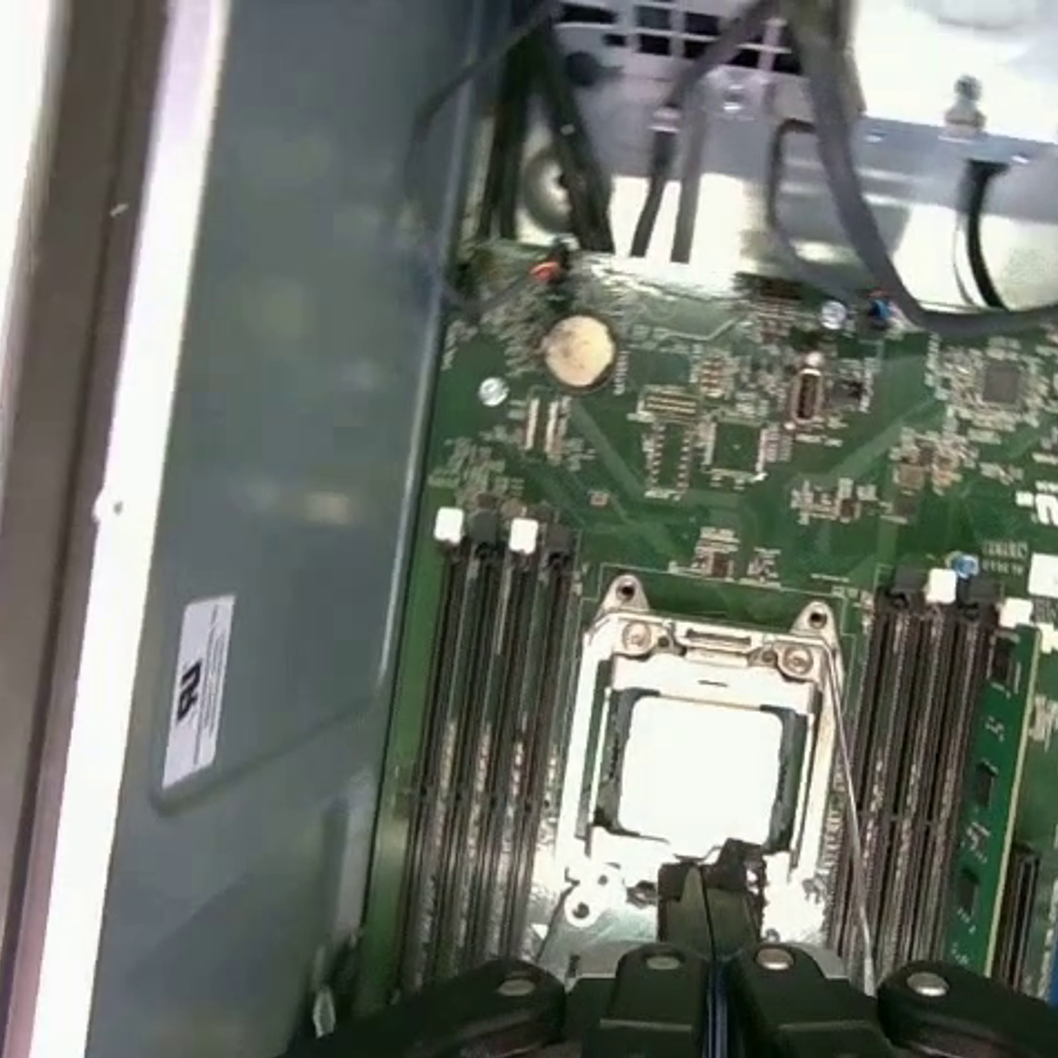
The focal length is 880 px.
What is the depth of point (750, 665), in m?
0.25
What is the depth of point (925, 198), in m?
0.27
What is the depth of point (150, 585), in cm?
10.9
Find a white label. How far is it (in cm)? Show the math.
Position in the image: (203, 692)
Opposite edges: (187, 779), (210, 598)
Size in the image = √((210 − 187)² + (779 − 598)²) = 182 px
Real size ≈ 3.1 cm
Depth = focal length × real size ÷ size in the image = 880 × 3.1 ÷ 182 = 15.0 cm
